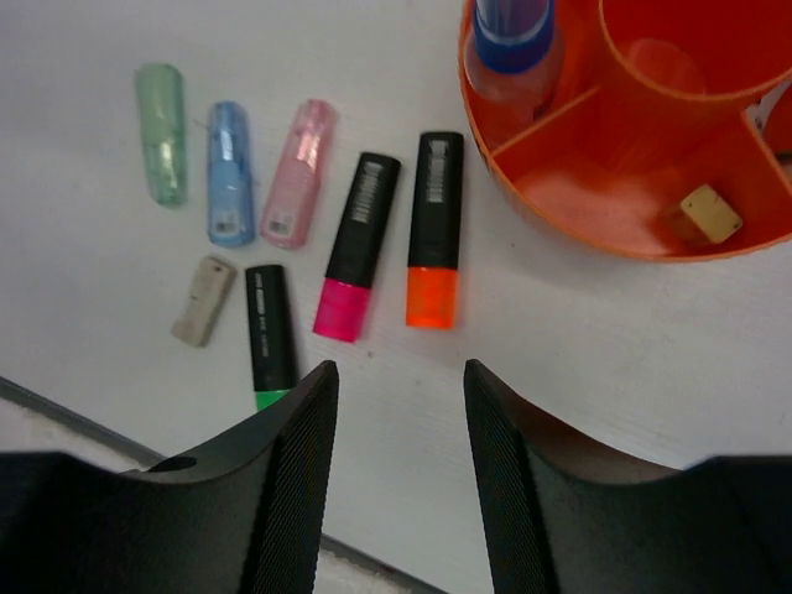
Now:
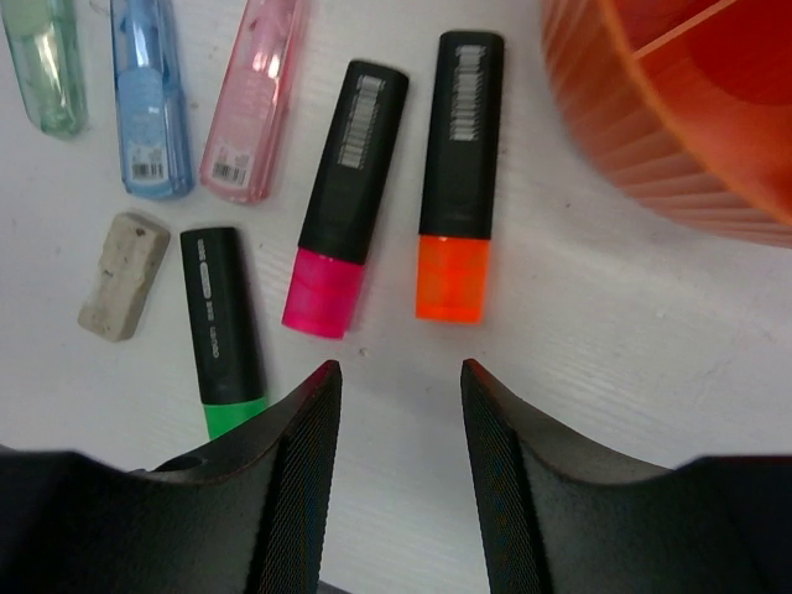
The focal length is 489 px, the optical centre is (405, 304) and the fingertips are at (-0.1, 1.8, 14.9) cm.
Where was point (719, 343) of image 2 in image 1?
[632, 344]
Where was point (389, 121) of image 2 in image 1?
[385, 191]
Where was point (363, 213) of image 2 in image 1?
[369, 253]
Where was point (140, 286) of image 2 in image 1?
[215, 307]
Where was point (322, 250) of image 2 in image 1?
[341, 279]
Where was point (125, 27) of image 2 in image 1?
[217, 136]
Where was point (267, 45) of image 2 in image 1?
[307, 144]
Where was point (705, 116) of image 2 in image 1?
[595, 182]
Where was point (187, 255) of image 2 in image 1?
[248, 284]
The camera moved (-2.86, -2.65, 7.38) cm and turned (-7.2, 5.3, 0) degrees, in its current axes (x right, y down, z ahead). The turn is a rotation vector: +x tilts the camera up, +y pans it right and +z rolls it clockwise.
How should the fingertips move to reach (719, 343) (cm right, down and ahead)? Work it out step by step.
In image 1: (632, 344)
Lens distortion: small
Corrected for the turn = (632, 344) rotated by (7.2, -5.3, 0) degrees = (579, 282)
Shift in x = 579 - 719 = -140 px
Pixels from centre = 579 - 405 = 174 px
Depth = (focal length * move right - pixels from centre * move ahead) / shift = (489 * (-2.86) - 174 * 7.38) / (-140) = (-1398.54 - 1284.12) / (-140) = -2682.66 / (-140) = 19.2 cm
Right of the camera = (x - centre x) * depth / focal length = (719 - 405) * 19.2 / 489 = 12.3 cm
Down from the camera = (y - centre y) * depth / focal length = (343 - 304) * 19.2 / 489 = 1.5 cm
From the fingertips = (right, down, depth) - fingertips = (12.3, 1.5, 19.2) - (-0.1, 1.8, 14.9) = (12.4, -0.3, 4.3) cm
Is that point where the fingertips would close? no
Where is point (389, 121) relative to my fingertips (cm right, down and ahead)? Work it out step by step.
In image 1: (385, 191)
Lens distortion: small
Corrected for the turn = (385, 191) rotated by (7.2, -5.3, 0) degrees = (338, 123)
Shift in x = 338 - 389 = -51 px
Pixels from centre = 338 - 405 = -67 px
Depth = (focal length * move right - pixels from centre * move ahead) / shift = (489 * (-2.86) - (-67) * 7.38) / (-51) = (-1398.54 - (-494.46)) / (-51) = -904.08 / (-51) = 17.7 cm
Right of the camera = (x - centre x) * depth / focal length = (389 - 405) * 17.7 / 489 = -0.6 cm
Down from the camera = (y - centre y) * depth / focal length = (121 - 304) * 17.7 / 489 = -6.6 cm
From the fingertips = (right, down, depth) - fingertips = (-0.6, -6.6, 17.7) - (-0.1, 1.8, 14.9) = (-0.5, -8.4, 2.8) cm
Is that point where the fingertips would close? no
